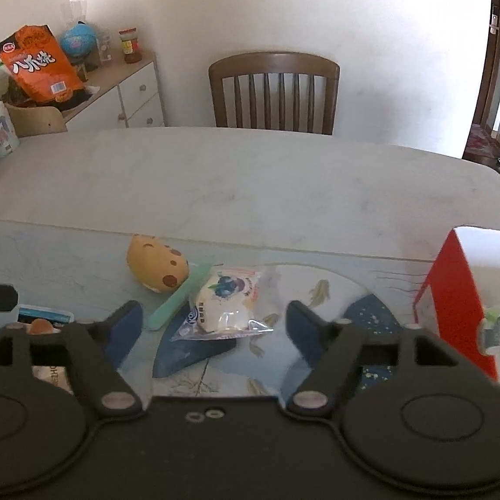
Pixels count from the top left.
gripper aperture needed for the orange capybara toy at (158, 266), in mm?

About 47 millimetres, judging by the image.

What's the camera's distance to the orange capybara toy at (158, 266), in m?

Somewhere near 0.31 metres.

